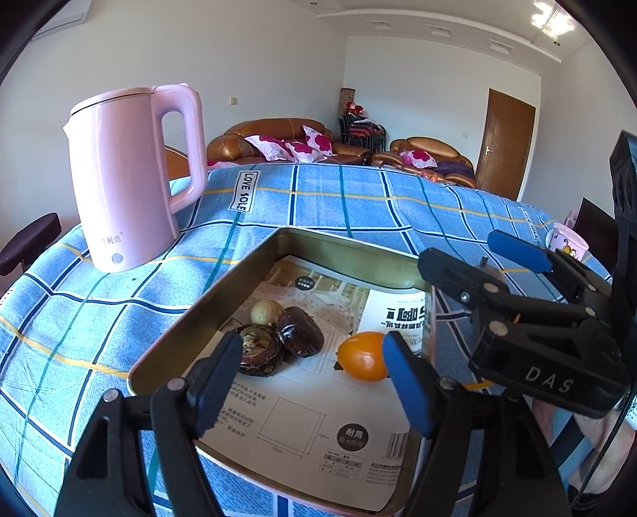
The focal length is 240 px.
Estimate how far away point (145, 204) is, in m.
0.23
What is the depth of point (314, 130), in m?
2.81
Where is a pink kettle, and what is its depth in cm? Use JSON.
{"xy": [127, 207], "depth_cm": 21.0}
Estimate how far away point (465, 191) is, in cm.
40.8
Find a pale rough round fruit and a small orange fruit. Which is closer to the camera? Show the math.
Pale rough round fruit: at (264, 313), depth ≈ 17.0 cm
Small orange fruit: at (359, 354), depth ≈ 14.2 cm
Compare the depths: 14.2 < 17.0
Answer: small orange fruit
